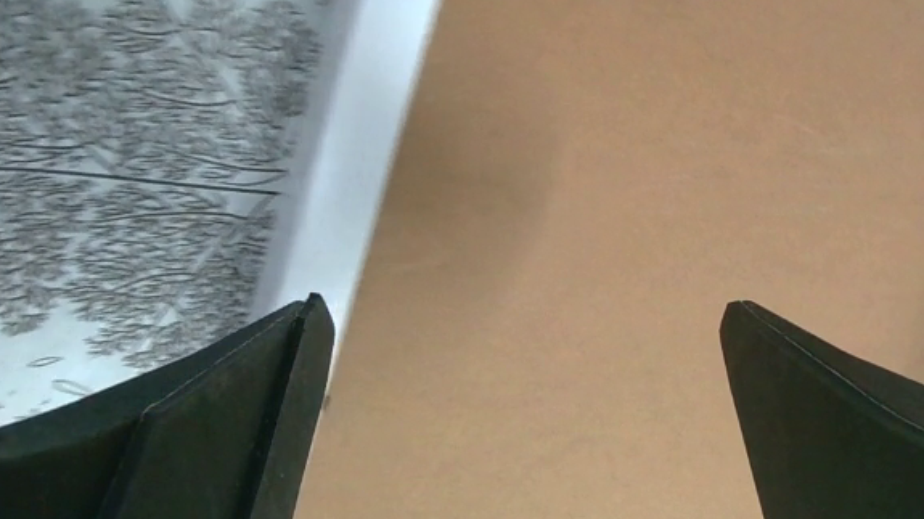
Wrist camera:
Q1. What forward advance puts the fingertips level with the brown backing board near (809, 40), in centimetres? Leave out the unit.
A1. 13.6

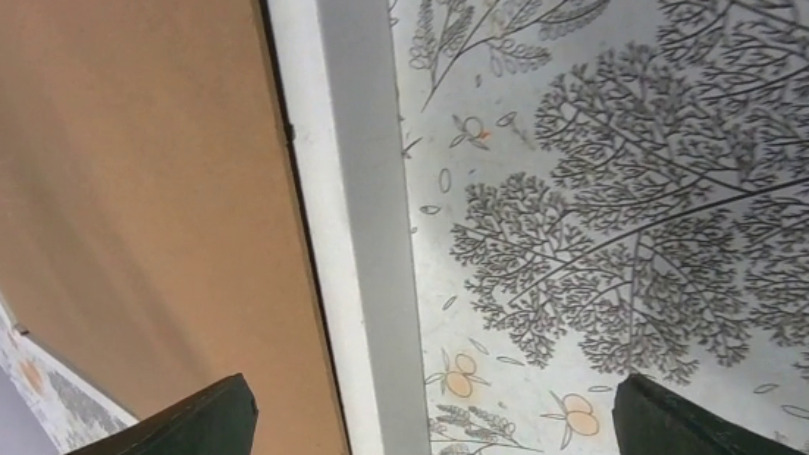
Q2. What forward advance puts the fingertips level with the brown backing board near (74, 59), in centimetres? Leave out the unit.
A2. 14.3

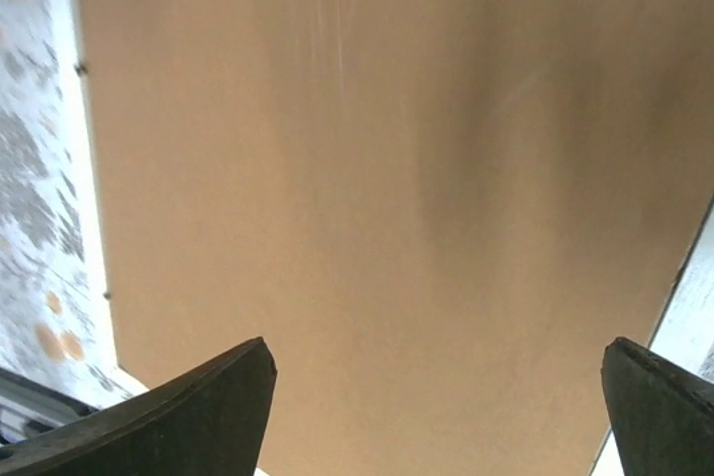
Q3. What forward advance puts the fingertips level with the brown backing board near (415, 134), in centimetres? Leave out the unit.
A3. 9.8

